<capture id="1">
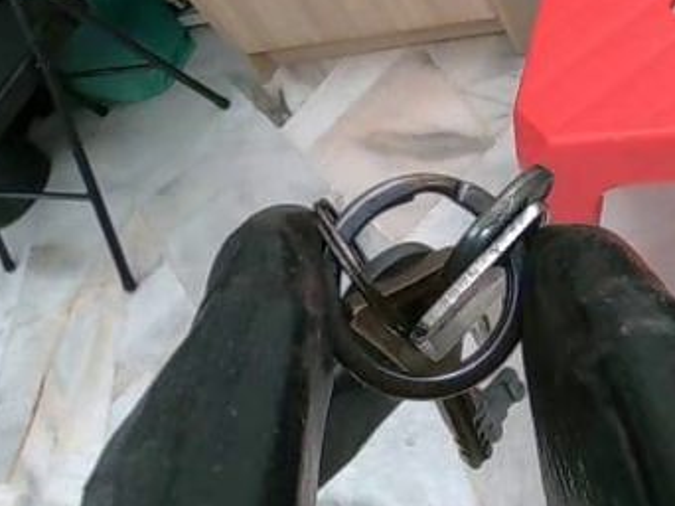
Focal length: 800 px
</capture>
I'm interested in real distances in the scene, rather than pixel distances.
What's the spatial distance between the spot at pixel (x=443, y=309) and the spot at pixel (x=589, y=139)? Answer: Around 564 mm
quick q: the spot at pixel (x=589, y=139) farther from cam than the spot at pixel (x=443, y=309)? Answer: Yes
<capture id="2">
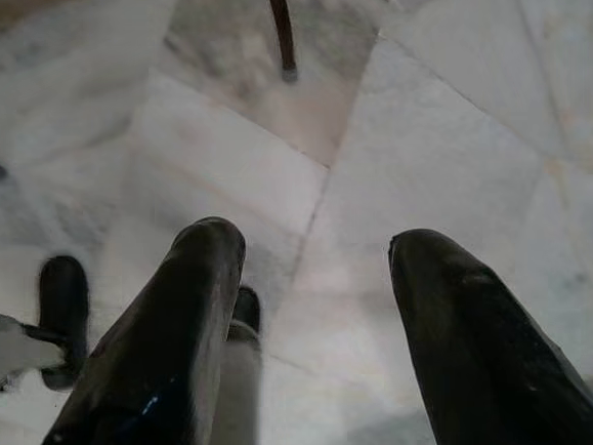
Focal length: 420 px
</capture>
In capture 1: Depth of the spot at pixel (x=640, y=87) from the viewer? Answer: Around 610 mm
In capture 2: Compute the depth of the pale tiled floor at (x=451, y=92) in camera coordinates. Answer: Around 687 mm
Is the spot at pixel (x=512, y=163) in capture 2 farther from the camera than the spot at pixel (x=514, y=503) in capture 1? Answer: No
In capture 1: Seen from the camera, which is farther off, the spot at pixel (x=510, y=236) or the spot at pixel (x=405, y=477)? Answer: The spot at pixel (x=405, y=477)
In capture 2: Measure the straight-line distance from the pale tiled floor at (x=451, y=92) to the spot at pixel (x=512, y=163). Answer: Around 157 mm
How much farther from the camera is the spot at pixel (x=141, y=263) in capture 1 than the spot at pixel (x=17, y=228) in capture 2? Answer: 977 mm
